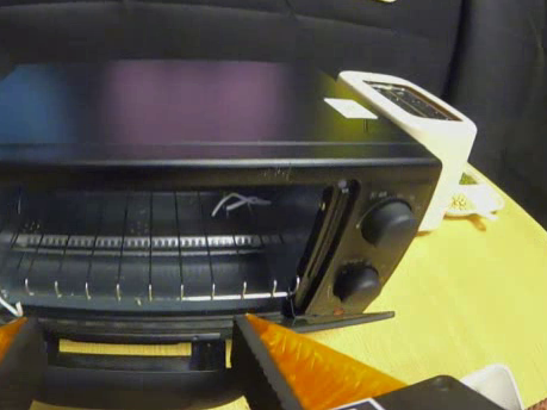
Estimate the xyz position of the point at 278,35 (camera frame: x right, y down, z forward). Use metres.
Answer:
(0.031, -0.382, 0.719)

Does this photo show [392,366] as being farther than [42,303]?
Yes

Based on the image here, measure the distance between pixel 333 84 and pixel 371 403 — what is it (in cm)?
32.2

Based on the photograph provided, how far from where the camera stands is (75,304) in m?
0.264

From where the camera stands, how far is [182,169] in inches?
7.47

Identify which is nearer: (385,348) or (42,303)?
(42,303)

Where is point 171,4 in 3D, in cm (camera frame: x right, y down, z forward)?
(-16.1, -41.9, 60.7)

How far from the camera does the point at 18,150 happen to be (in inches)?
6.77

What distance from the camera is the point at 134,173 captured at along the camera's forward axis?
18.3 centimetres

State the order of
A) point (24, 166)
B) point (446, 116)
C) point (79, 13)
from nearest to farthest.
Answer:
point (24, 166), point (446, 116), point (79, 13)

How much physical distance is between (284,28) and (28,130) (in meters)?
0.656

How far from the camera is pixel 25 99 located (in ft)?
0.762

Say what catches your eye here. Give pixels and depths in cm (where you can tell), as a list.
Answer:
- wire rack [137,259]
- white plate [493,381]
- white toaster [416,122]: 38.3 cm
- black toaster oven [173,142]: 20.5 cm

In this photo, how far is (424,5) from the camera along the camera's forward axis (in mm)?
812

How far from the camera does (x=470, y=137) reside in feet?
1.316

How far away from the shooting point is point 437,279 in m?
0.409

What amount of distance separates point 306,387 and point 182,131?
17.1 cm

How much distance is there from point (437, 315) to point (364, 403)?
32.5cm
